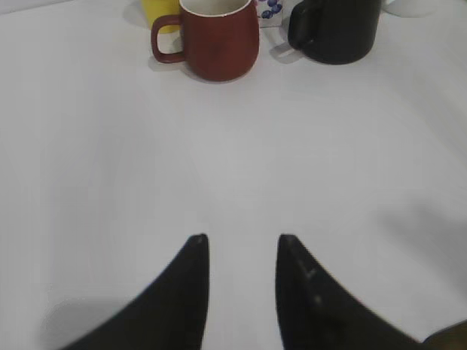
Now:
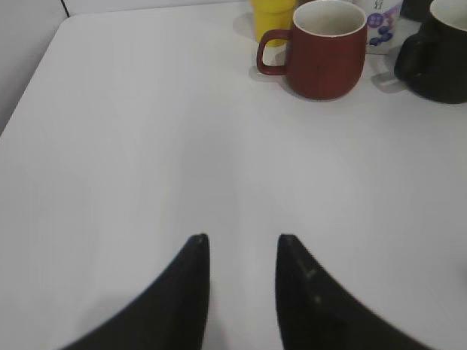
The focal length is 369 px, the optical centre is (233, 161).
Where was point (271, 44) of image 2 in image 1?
[166, 31]
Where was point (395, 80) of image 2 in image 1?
[292, 50]
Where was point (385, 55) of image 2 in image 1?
[279, 26]
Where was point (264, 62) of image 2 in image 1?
[161, 50]
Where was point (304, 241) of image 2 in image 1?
[232, 225]
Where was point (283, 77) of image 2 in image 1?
[184, 63]
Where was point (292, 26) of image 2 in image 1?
[181, 10]
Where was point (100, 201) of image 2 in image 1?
[5, 233]
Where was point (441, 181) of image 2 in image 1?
[346, 140]
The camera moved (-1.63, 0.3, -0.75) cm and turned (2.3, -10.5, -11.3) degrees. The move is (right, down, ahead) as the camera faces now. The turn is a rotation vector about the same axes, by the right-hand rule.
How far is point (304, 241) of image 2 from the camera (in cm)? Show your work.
Match in image 1: (232, 225)
Lens distortion: small
Without the rotation = (232, 225) rotated by (-2.3, 10.5, 11.3) degrees = (286, 247)
Shift in x = 286 - 304 = -18 px
Pixels from centre = 286 - 233 = 53 px
Depth = (focal length * move right - pixels from centre * move ahead) / shift = (369 * (-1.63) - 53 * (-0.75)) / (-18) = (-601.47 - (-39.75)) / (-18) = -561.72 / (-18) = 31.2 cm
